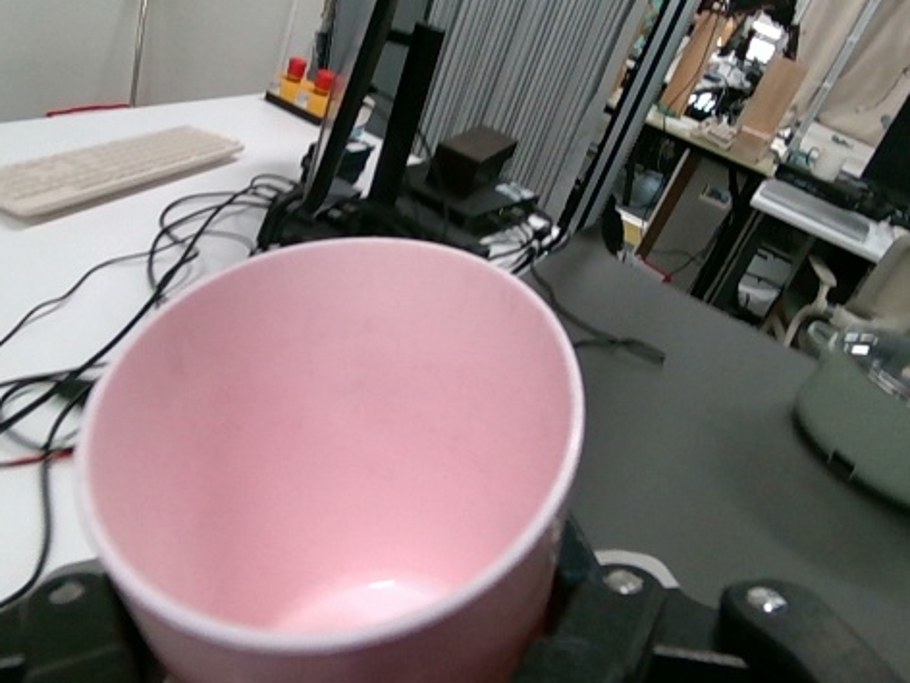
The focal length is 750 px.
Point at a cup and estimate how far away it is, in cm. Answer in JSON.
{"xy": [346, 444], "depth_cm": 15.8}
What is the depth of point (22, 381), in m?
0.665
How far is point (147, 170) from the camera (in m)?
1.061
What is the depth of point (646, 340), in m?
1.119
